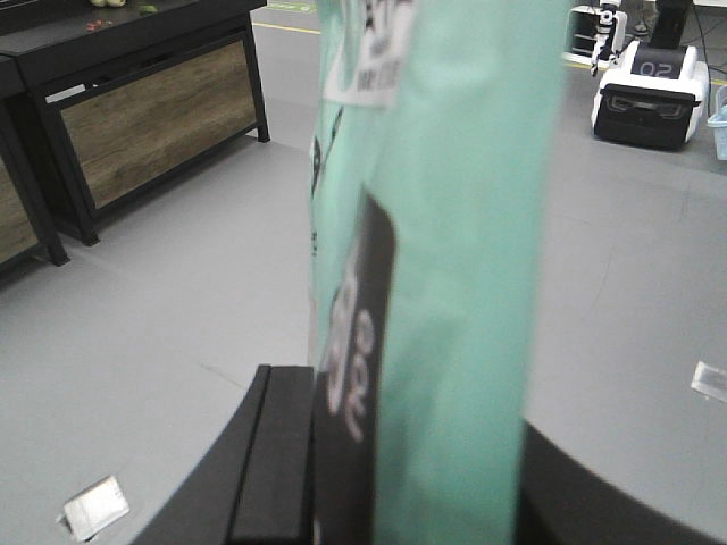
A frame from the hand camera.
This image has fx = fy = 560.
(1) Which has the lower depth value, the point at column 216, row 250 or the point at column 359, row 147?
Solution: It looks like the point at column 359, row 147 is nearer.
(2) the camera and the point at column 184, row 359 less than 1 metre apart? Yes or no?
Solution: no
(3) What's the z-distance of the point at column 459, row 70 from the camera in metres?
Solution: Roughly 0.06 metres.
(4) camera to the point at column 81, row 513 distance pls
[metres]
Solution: It's roughly 1.24 metres from the lens.
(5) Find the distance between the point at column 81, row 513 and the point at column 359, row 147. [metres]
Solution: 1.44 metres or so.
